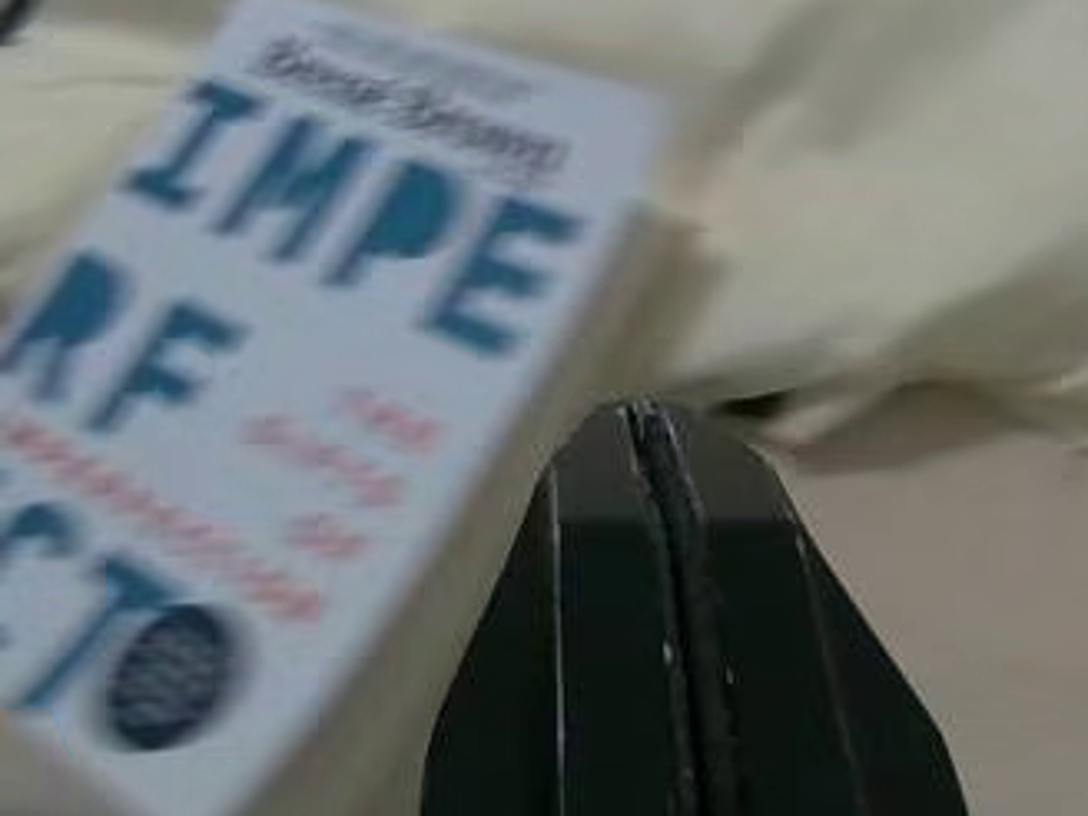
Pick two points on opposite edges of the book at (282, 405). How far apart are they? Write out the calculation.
True span ≈ 19.8 cm
Endpoints: (56, 757), (508, 54)
Span in the image = sqrt((508 - 56)^2 + (757 - 54)^2) = 836 px
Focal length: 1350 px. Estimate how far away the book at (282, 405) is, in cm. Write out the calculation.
Depth = focal length * true span / span in the image = 1350 * 19.8 / 836 = 32.0 cm
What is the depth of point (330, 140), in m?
0.350
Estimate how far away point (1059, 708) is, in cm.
35.0
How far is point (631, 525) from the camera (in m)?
0.086
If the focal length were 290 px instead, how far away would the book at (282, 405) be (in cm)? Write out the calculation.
Depth = focal length * true span / span in the image = 290 * 19.8 / 836 = 6.9 cm
